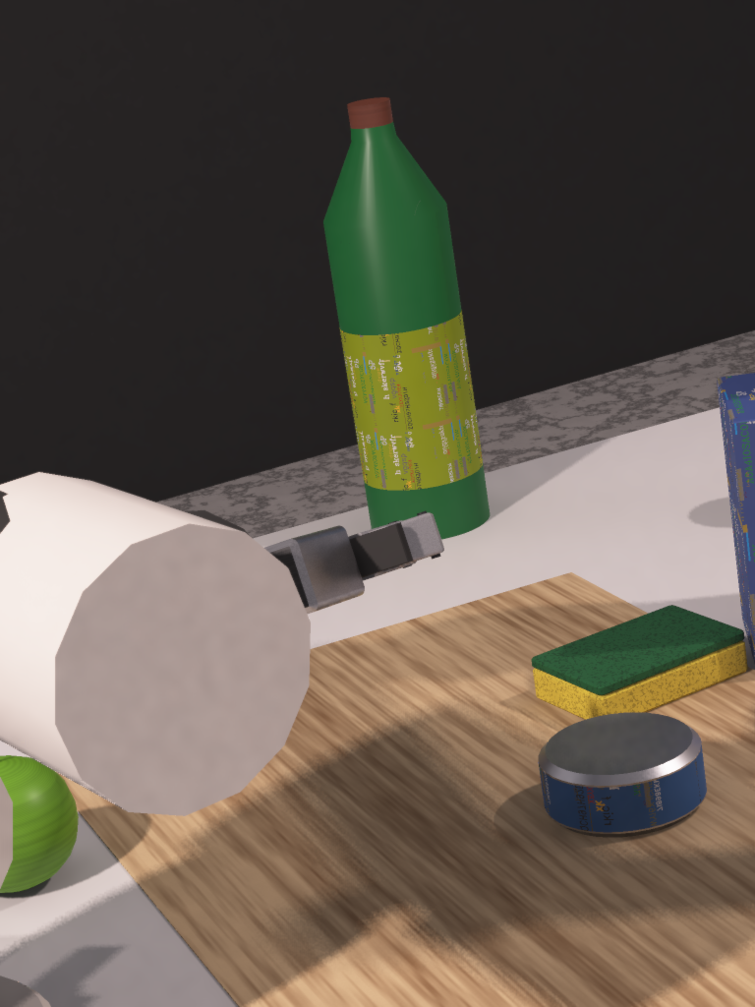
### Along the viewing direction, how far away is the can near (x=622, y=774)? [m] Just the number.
1.18

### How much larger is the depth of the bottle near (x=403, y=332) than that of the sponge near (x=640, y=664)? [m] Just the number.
0.30

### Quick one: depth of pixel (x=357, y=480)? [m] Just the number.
4.12

